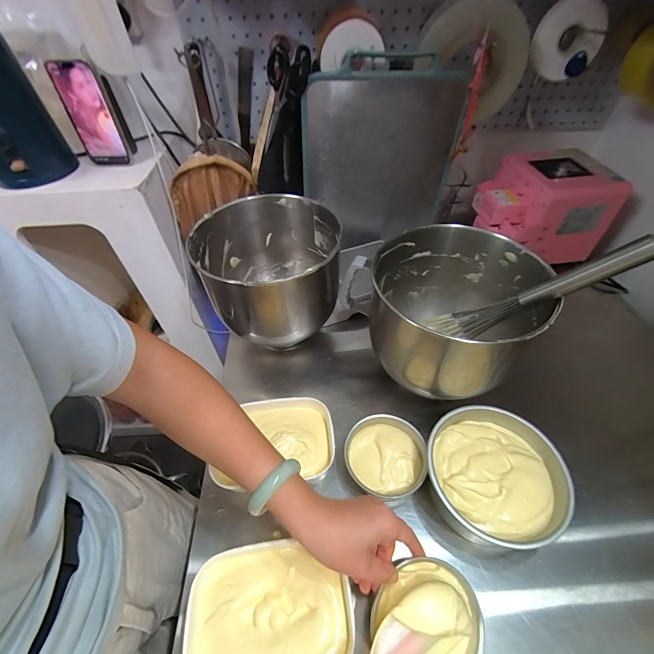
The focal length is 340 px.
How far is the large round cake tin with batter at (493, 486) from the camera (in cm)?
42.1
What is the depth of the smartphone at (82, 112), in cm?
59.3
